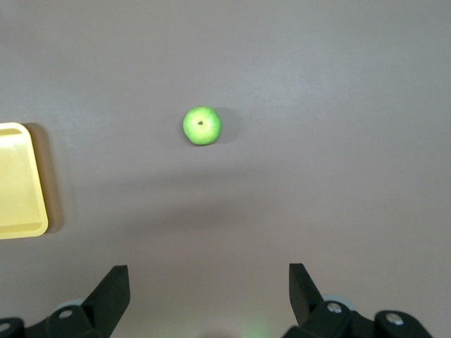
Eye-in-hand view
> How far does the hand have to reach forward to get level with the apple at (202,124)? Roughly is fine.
It's 38 cm.
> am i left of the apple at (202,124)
No.
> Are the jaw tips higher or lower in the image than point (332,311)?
In the image, the jaw tips appear higher than point (332,311).
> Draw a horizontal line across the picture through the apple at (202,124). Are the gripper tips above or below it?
In the picture, the gripper tips are below the apple at (202,124).
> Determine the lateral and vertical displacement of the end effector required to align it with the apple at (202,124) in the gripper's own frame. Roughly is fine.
It's 3 cm to the left and 10 cm up.
